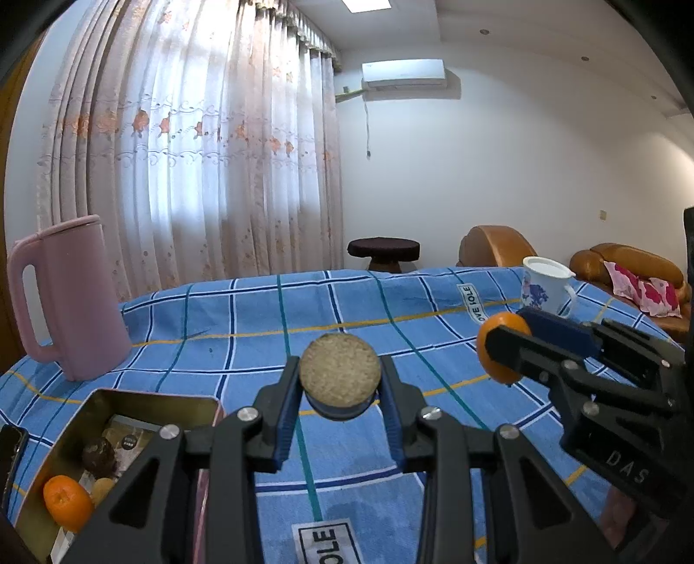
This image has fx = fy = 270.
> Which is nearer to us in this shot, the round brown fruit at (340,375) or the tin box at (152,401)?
the round brown fruit
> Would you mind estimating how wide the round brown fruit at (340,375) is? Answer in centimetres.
3.4 cm
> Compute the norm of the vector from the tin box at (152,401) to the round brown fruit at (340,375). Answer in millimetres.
185 mm
